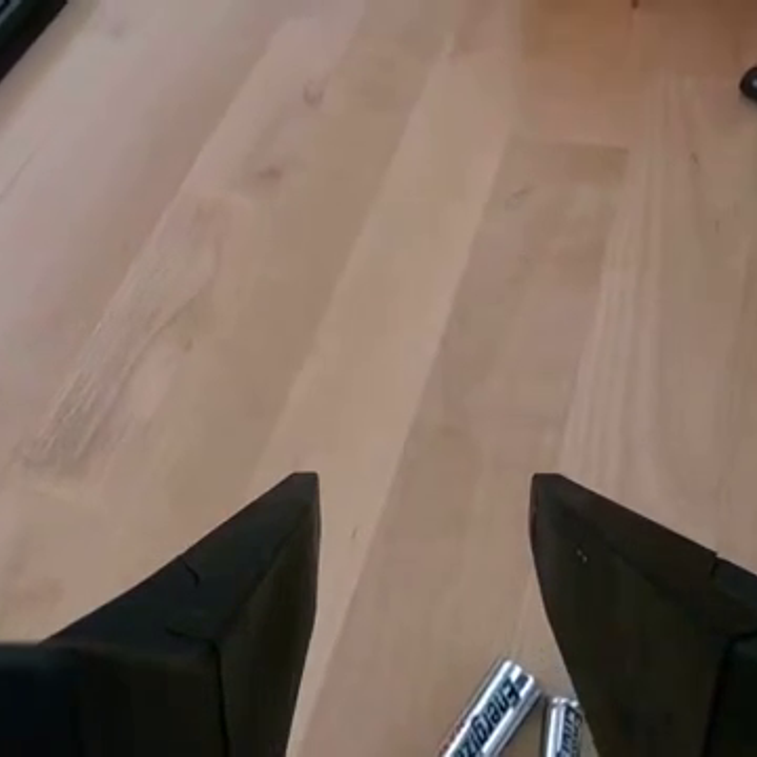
**Must the jaws be moved left so they line up with the silvery battery at 507,694?
(A) Yes
(B) No**
B

**Should the gripper go up or down in the onboard camera view so it's aimed squarely at the silvery battery at 507,694?
(A) down
(B) up**
A

**The silvery battery at 507,694: how far in front of the fingers, along the direction the hand points?
(A) 0.025 m
(B) 0.040 m
(C) 0.064 m
(D) 0.016 m**
B

